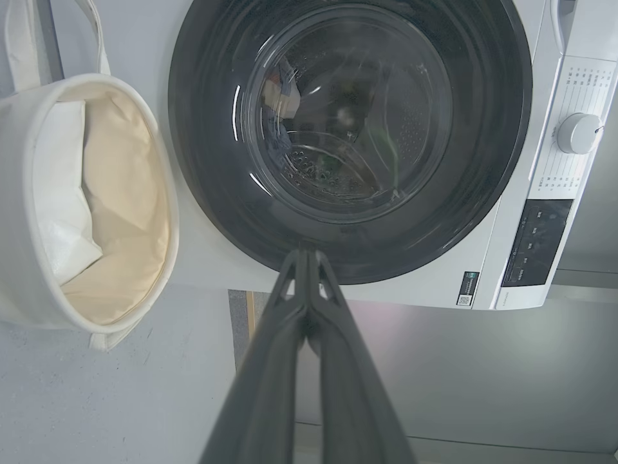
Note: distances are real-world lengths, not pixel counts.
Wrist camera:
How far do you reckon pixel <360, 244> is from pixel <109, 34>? 47.6 cm
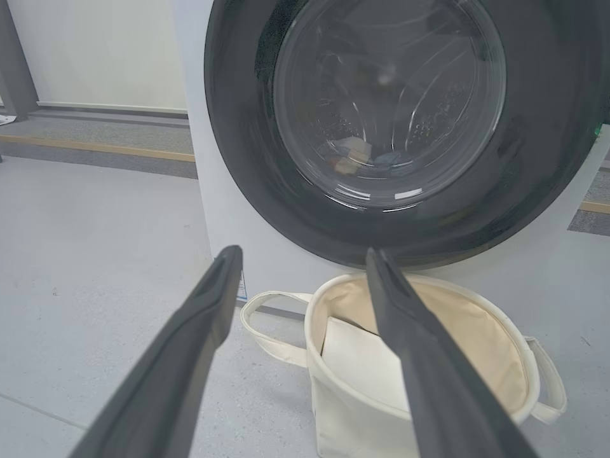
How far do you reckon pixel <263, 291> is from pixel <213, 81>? 43.5 cm
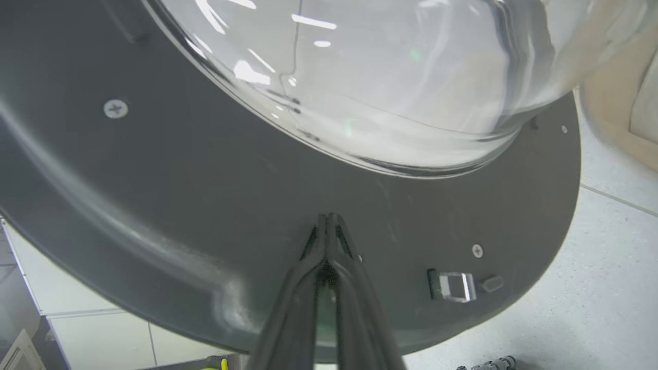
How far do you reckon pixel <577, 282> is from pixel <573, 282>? 0.5 cm
